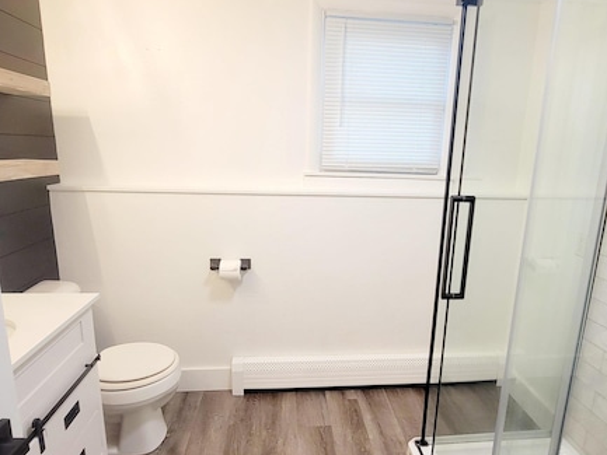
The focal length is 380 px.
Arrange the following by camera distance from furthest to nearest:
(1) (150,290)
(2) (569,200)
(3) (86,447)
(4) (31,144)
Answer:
(1) (150,290) > (4) (31,144) > (3) (86,447) > (2) (569,200)

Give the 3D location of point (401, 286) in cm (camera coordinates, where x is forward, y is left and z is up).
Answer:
(235, -63, -37)

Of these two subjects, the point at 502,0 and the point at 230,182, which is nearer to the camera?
the point at 502,0

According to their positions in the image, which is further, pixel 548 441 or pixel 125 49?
pixel 125 49

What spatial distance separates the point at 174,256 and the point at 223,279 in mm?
306

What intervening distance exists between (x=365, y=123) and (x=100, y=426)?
192cm

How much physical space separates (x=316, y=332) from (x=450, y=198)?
1.21 metres

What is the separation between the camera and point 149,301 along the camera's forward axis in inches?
89.0

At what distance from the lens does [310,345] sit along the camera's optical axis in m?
2.39

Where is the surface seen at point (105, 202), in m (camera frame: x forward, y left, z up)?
(2.14, 1.08, 0.14)

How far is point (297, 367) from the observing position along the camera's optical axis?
7.73 feet

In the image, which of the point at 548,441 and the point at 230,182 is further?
the point at 230,182

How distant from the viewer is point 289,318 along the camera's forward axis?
92.1 inches

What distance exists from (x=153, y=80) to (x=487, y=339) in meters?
2.18

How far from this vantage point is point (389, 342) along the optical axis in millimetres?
2424

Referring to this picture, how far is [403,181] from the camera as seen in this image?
7.36 feet

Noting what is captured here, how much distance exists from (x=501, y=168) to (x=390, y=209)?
67 cm

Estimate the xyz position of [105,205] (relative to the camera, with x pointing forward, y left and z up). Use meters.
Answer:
(2.14, 1.08, 0.13)

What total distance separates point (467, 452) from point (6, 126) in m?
2.52

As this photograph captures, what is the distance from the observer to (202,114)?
6.85 feet

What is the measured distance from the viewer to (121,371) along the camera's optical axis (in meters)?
1.81

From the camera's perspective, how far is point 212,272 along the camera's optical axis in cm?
225

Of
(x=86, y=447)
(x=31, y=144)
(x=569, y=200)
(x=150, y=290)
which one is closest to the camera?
(x=569, y=200)
